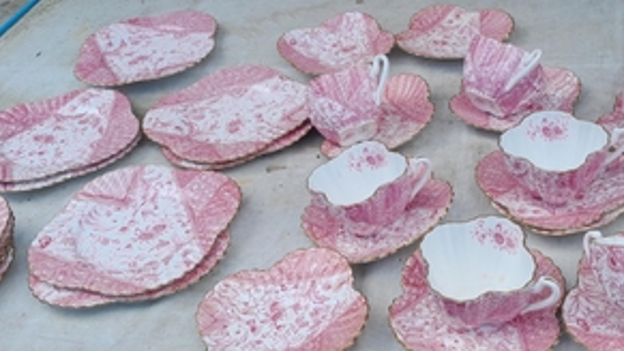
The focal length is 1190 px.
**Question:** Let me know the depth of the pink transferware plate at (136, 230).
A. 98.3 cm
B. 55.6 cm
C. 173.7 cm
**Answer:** A.

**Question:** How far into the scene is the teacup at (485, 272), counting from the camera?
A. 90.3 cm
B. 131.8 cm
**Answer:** A.

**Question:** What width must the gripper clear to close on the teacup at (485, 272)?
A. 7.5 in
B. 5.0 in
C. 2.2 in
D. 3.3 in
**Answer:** D.

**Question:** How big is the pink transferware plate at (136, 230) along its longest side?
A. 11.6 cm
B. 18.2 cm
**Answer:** B.

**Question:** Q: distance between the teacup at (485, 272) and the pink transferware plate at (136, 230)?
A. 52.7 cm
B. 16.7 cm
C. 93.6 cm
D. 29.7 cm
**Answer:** D.

